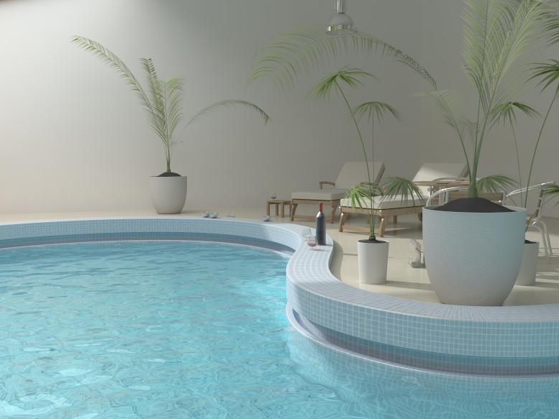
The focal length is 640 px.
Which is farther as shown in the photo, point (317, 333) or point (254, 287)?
point (254, 287)

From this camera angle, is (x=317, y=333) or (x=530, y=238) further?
(x=530, y=238)

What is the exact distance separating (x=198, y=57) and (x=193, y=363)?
29.3 ft

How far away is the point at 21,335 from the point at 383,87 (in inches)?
396

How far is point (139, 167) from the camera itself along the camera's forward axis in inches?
462

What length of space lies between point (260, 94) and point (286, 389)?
9.43 metres

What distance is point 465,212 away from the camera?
414 cm

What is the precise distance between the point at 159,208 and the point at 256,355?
23.4 ft

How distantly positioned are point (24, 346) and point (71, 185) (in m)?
7.60

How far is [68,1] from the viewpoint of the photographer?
11151 millimetres

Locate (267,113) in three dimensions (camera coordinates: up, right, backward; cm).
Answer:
(186, -23, -1241)

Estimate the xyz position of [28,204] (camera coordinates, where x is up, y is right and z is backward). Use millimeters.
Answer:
(91, -4478, -11208)

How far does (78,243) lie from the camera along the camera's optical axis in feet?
29.9

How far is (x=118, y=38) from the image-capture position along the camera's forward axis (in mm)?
11455

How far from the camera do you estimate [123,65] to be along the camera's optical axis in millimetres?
10642

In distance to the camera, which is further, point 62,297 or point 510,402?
point 62,297

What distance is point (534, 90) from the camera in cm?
1012

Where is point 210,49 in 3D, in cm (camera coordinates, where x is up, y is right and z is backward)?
(300, -129, -1197)

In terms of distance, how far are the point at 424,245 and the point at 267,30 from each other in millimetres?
8821

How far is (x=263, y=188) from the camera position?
12.5 metres

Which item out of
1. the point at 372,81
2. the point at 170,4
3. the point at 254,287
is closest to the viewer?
the point at 254,287

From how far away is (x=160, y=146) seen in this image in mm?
11830

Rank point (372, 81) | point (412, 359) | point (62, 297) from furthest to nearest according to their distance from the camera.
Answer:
point (372, 81) → point (62, 297) → point (412, 359)
